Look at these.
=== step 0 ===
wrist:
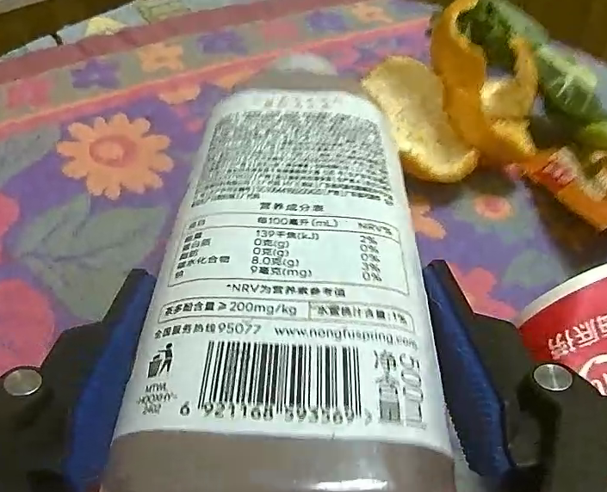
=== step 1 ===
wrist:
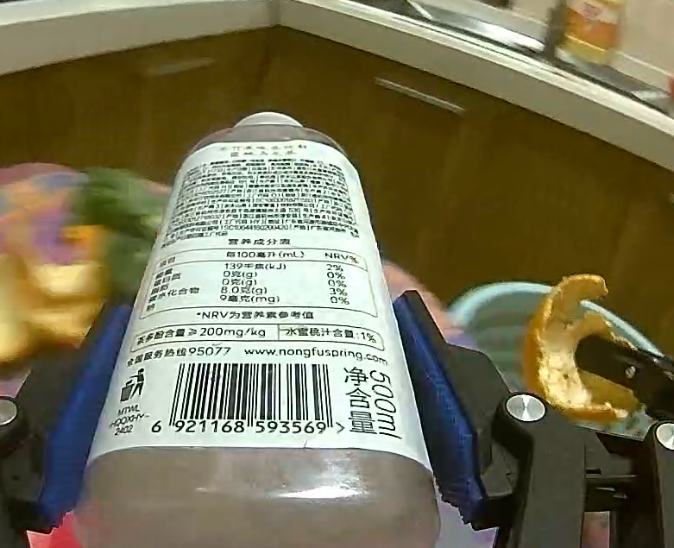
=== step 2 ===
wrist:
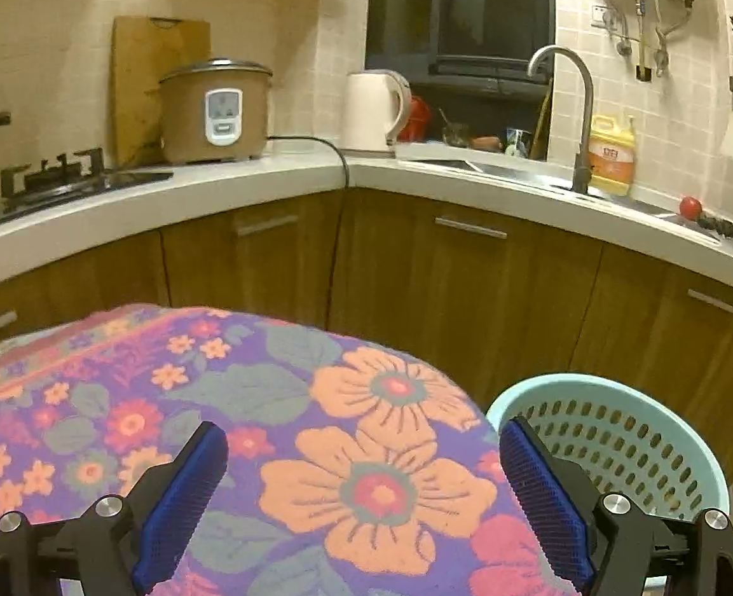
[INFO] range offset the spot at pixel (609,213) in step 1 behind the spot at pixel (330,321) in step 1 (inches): 26
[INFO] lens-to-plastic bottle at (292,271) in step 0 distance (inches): 4
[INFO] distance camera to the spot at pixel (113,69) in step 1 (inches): 22
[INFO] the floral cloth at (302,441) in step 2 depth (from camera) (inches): 9
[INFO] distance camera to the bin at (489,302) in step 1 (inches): 20
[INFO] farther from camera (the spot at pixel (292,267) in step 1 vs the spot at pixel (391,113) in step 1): spot at pixel (391,113) in step 1
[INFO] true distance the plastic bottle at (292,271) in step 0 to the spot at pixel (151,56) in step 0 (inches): 9
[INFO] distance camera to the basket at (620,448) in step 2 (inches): 15
